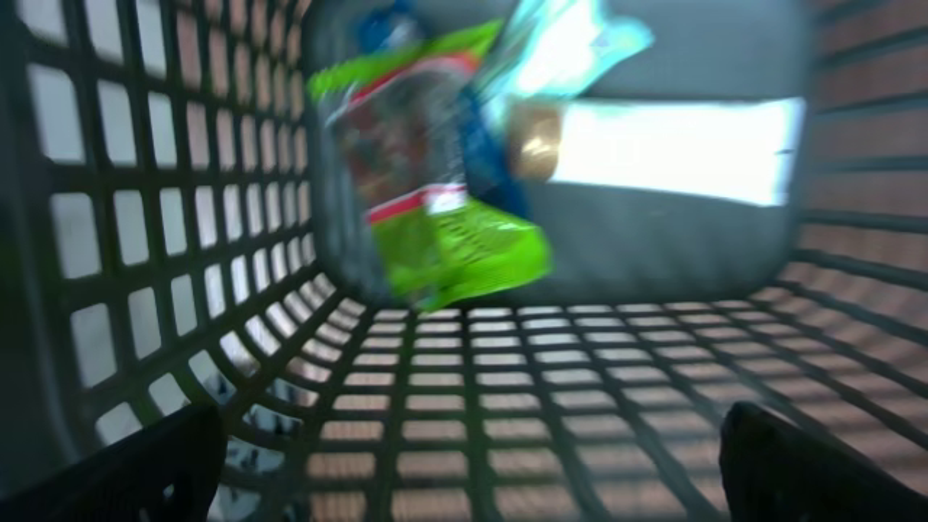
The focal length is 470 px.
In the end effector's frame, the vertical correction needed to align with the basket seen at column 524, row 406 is 90 millimetres down.
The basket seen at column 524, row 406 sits 139 millimetres from the gripper's fingertips.
